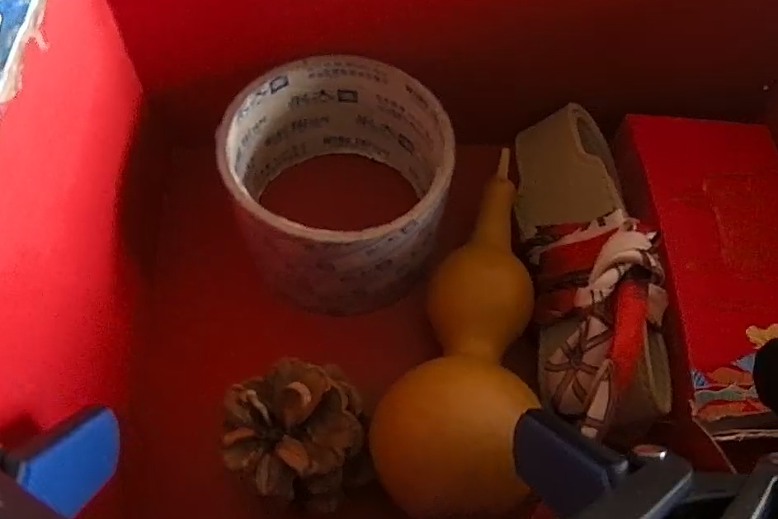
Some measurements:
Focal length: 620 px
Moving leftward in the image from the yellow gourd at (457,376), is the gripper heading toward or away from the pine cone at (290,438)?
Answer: toward
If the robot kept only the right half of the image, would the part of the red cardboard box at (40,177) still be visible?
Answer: no
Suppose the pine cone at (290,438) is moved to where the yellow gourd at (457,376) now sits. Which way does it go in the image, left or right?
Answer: right
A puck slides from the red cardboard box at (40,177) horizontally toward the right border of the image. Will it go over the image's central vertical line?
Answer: yes
